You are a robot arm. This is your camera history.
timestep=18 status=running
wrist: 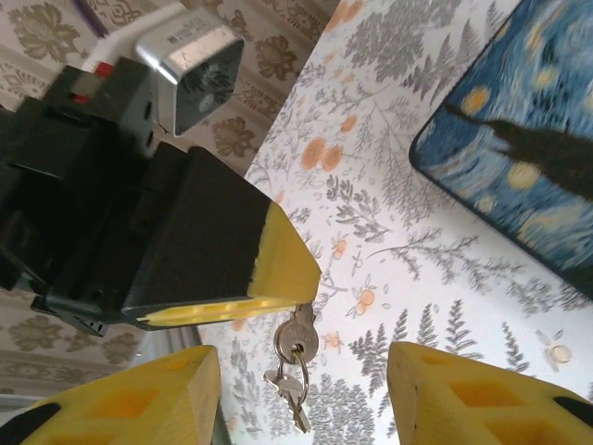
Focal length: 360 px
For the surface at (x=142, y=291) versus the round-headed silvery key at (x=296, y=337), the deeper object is the round-headed silvery key at (x=296, y=337).
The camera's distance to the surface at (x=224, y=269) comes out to 11.4 cm.
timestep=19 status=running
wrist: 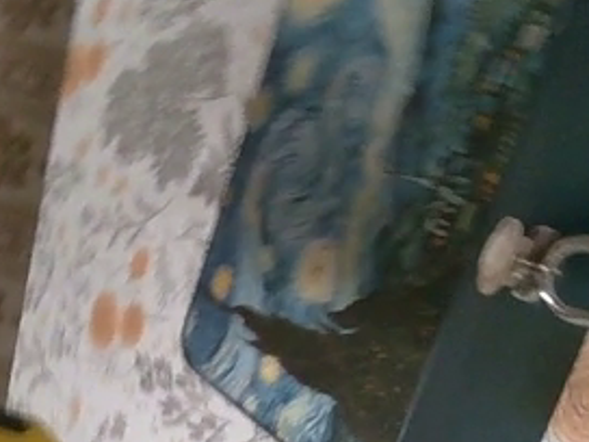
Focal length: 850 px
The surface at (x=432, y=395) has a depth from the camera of 25.0 cm.
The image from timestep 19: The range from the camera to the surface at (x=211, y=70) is 51.4 cm.
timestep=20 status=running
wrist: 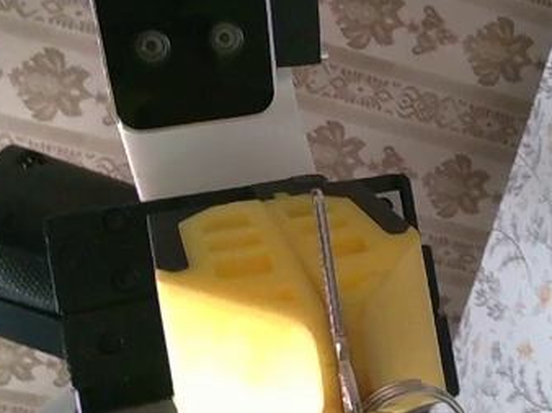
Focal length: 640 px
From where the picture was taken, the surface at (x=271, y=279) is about 10.9 cm away.
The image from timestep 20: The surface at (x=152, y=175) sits 17.1 cm from the camera.
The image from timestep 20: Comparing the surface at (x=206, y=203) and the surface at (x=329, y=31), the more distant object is the surface at (x=329, y=31).
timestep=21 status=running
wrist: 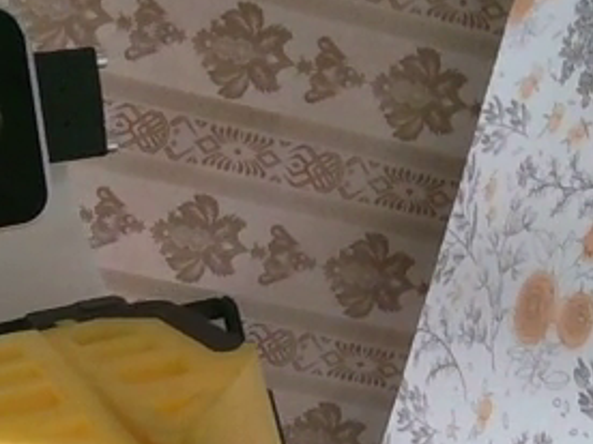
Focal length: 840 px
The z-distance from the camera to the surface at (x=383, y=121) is 65.6 cm.
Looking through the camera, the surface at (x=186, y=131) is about 62.9 cm away.
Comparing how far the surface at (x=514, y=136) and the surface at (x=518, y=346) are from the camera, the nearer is the surface at (x=518, y=346).
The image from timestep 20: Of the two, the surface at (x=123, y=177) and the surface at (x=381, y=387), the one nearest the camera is the surface at (x=381, y=387).
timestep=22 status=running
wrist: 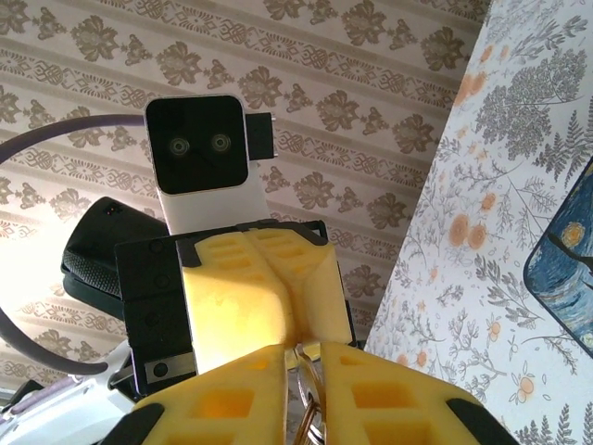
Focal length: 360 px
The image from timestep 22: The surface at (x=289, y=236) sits 14.0 cm from the camera.
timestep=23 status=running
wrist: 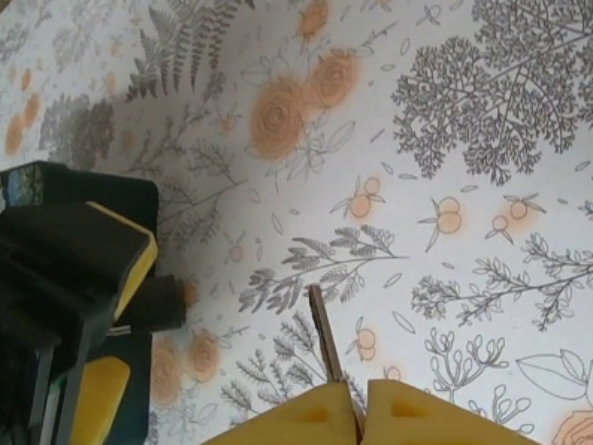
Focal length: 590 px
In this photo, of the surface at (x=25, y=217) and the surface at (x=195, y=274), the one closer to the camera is the surface at (x=25, y=217).
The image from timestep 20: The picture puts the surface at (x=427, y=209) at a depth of 65.3 cm.
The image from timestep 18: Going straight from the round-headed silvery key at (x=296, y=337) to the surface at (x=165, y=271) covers 5.6 cm.
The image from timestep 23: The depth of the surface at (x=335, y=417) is 8.0 cm.
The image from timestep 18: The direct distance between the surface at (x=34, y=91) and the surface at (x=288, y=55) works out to 35.6 cm.
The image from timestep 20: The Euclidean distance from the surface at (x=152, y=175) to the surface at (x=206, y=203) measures 1.7 cm.
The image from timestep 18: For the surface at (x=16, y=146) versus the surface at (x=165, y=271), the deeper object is the surface at (x=165, y=271).
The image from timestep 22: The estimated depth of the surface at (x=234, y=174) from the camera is 17.3 cm.
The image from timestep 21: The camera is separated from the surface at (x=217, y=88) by 63.0 cm.
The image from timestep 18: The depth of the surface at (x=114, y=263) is 11.2 cm.
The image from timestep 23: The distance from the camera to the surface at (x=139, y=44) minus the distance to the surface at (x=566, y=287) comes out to 22.4 cm.
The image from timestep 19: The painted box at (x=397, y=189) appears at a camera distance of 27.1 cm.
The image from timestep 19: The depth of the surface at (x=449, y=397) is 25.6 cm.
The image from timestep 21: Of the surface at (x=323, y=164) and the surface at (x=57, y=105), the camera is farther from the surface at (x=323, y=164).
